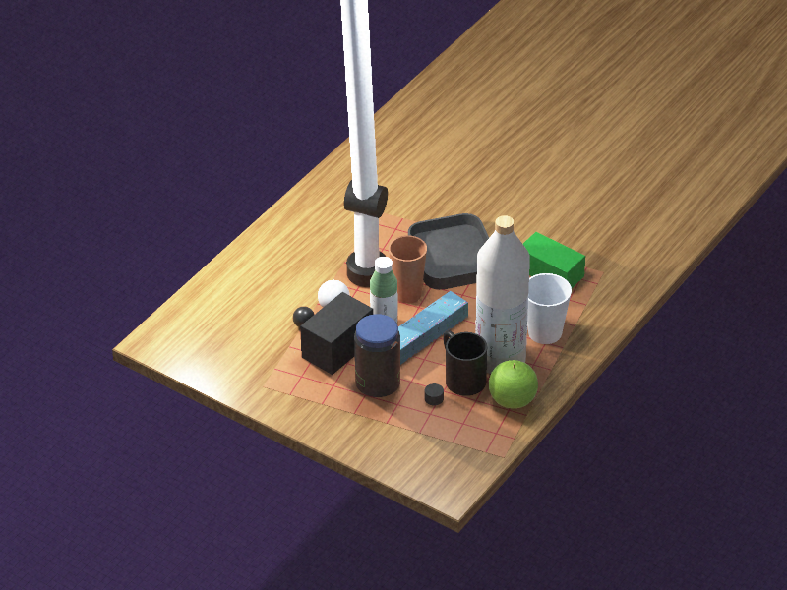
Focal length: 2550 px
The 3D distance between the bottle seen at column 384, row 288 and the block seen at column 554, row 259 comes to 1.1 feet.
The nearer to the camera, of pixel column 644, row 88 and pixel column 525, row 299, is pixel column 525, row 299.
The distance from the camera to the box seen at column 332, row 332 is 14.2 feet.
The block seen at column 554, row 259 is at a depth of 14.8 feet.
Of the pair the bottle seen at column 384, row 288 and pixel column 418, row 6, the one farther out is pixel column 418, row 6.
Pixel column 644, row 88 and the box seen at column 332, row 332 sit about 3.2 feet from each other.
The distance from the camera to pixel column 408, row 256 is 14.8 feet.
